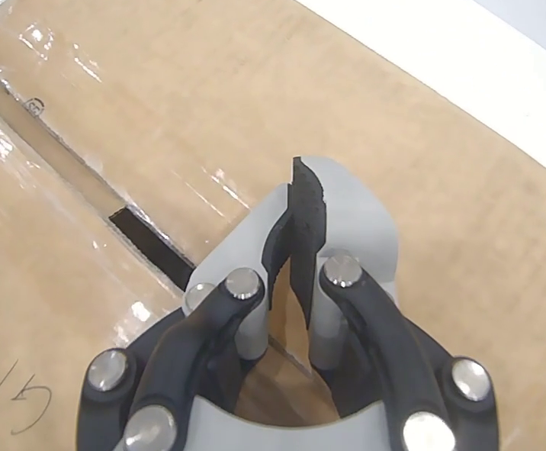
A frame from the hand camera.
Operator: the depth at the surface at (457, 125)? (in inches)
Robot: It's roughly 6in from the lens.
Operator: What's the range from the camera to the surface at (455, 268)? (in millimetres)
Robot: Maybe 122mm.
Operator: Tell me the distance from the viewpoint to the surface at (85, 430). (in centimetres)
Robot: Looks like 7cm.
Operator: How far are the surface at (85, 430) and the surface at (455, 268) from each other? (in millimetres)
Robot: It's about 110mm.
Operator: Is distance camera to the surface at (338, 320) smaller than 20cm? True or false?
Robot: true
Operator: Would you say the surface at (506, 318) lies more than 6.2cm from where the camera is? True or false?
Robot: true
